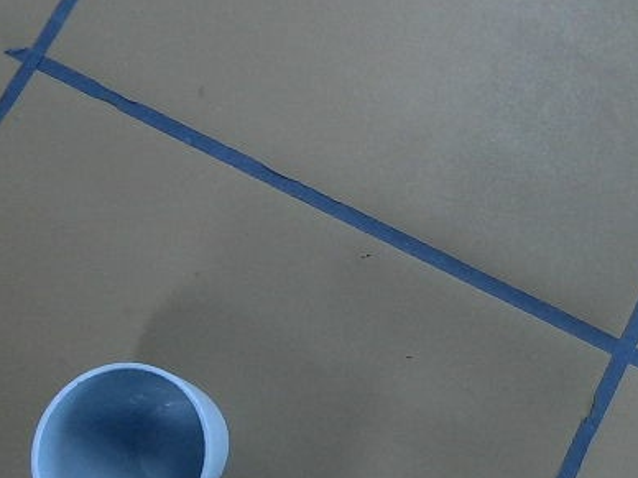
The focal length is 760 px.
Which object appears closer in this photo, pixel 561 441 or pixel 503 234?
pixel 561 441

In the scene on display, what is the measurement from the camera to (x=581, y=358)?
428mm

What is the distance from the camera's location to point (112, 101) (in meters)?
0.482

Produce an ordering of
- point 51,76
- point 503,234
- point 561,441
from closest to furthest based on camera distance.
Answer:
point 561,441
point 503,234
point 51,76

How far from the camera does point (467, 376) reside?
1.412 ft

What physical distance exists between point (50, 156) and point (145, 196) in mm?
64

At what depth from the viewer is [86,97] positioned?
1.586ft

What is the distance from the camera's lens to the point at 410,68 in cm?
47.4

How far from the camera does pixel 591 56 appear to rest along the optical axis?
468 mm

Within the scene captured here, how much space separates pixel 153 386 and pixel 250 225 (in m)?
0.111

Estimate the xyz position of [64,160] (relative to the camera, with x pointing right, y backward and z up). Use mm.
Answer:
(-153, -475, 47)

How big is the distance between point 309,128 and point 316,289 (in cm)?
10.0

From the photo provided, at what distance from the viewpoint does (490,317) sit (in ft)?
1.433

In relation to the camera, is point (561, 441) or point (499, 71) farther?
point (499, 71)

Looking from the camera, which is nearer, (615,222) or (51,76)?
(615,222)

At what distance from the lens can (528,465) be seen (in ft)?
1.368

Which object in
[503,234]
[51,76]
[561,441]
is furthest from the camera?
[51,76]

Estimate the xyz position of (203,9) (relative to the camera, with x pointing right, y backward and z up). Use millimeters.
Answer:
(-72, -492, 144)

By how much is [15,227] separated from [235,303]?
140 mm

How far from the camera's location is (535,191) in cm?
45.2

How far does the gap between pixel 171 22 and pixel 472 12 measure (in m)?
0.188

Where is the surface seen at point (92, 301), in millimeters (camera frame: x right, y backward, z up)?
(-132, -455, -37)

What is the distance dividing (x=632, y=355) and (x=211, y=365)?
0.801 feet
